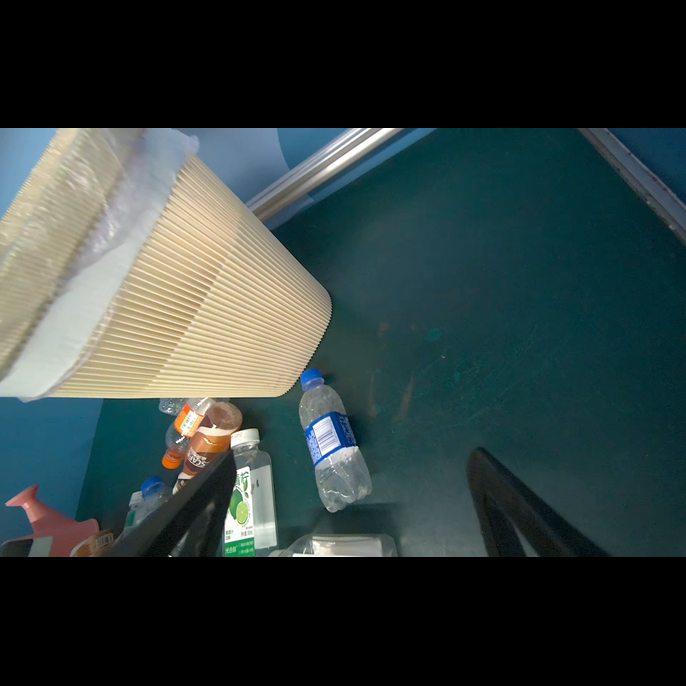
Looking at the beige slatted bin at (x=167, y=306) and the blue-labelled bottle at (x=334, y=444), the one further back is the blue-labelled bottle.
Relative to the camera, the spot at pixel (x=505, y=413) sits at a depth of 25.0 cm.
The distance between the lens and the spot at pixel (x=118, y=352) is 18.1 cm.
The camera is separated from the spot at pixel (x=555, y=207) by 28.3 cm.
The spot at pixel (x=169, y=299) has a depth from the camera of 18.9 cm.
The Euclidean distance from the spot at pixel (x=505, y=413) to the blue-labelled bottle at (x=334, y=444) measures 18.3 cm.
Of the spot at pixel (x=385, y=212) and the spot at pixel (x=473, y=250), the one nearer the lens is the spot at pixel (x=473, y=250).
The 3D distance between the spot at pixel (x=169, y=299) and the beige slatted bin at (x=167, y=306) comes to 0.6 cm.
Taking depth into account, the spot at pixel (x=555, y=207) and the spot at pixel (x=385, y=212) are 21.9 cm apart.
